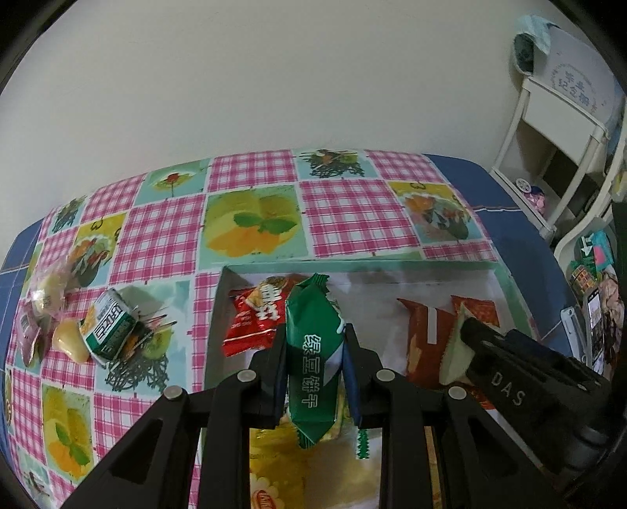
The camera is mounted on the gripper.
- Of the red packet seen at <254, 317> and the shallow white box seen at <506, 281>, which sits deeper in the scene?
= shallow white box
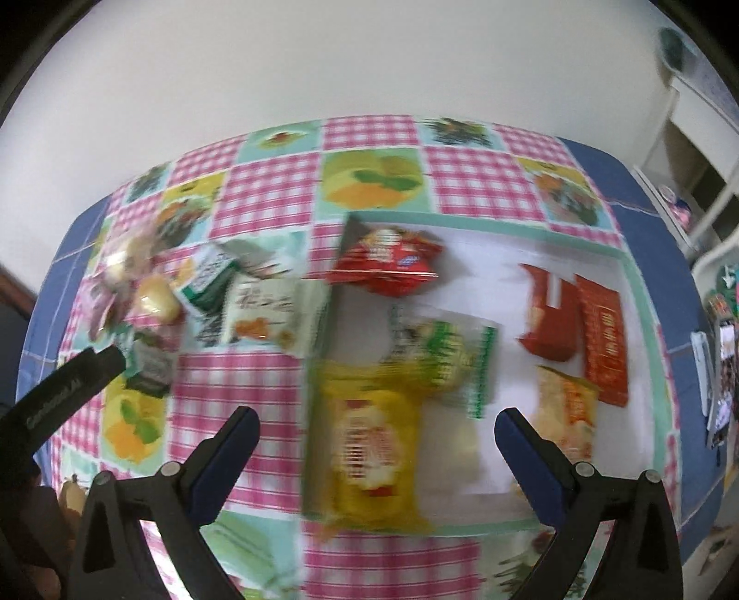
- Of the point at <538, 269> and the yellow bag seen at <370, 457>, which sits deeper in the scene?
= point at <538, 269>
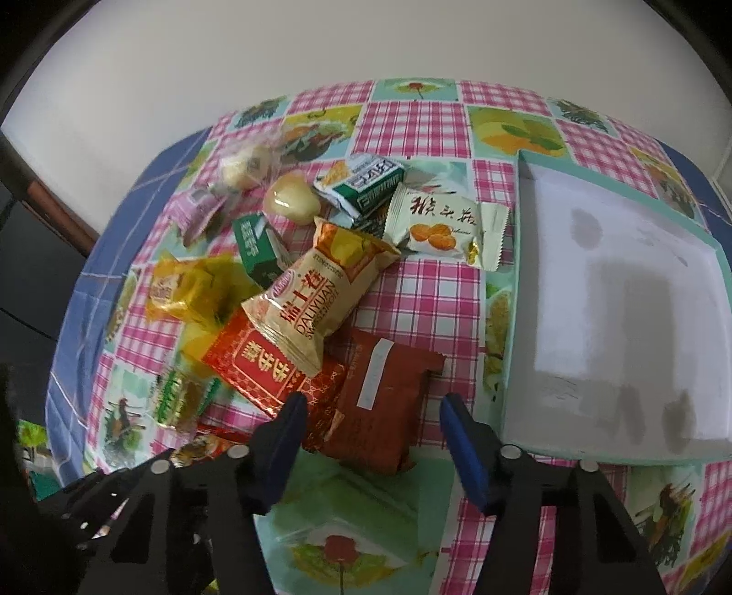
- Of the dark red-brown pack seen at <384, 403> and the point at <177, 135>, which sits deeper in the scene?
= point at <177, 135>
